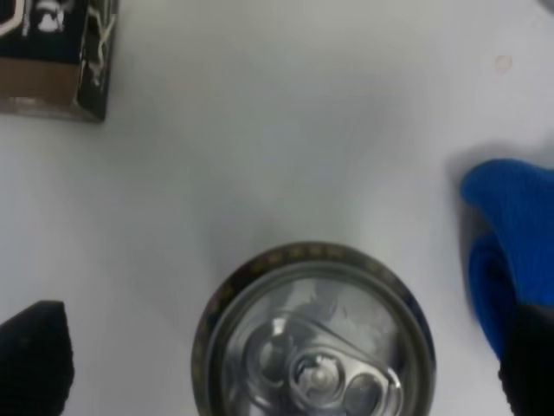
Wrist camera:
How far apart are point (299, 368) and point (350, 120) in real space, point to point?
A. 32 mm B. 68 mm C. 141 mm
C
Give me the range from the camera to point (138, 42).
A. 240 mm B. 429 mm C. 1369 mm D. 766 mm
A
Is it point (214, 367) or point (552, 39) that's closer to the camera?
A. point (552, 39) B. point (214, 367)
B
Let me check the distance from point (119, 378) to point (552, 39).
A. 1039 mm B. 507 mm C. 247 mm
C
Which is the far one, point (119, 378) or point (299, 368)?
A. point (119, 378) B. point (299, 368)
A
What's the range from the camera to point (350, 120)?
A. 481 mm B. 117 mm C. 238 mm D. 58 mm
C
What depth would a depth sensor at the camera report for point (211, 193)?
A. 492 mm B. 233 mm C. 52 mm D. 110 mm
B
